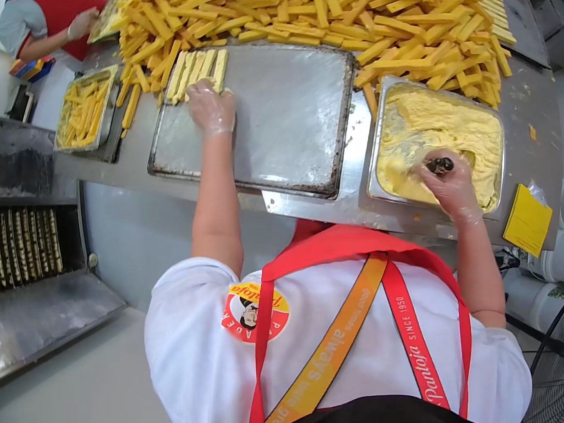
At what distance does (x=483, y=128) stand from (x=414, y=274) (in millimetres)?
425

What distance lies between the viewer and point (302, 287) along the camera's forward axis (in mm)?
243

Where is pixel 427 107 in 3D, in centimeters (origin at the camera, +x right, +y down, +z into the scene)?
(30.8, -22.6, 45.3)

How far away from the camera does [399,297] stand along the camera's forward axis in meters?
0.233

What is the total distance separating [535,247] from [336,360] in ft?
2.298

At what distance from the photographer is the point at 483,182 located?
0.420m

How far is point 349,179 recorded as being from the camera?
538 millimetres

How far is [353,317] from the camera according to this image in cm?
21.6

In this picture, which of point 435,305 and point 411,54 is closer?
point 435,305

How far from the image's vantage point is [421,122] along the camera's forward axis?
0.474 metres

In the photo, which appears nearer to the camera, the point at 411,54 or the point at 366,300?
the point at 366,300

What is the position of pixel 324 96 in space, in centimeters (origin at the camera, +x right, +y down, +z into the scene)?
(8.8, -25.3, 51.6)

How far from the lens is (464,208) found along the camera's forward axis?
31.6 cm

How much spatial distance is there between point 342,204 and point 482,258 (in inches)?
12.34

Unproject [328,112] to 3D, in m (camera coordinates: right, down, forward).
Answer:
(0.094, -0.211, 0.509)

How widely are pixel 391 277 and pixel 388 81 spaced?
399mm

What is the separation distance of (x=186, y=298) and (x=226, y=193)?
0.784 ft

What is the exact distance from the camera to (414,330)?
0.655 ft

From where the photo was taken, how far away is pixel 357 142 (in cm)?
53.2

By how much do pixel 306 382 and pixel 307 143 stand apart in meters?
0.453
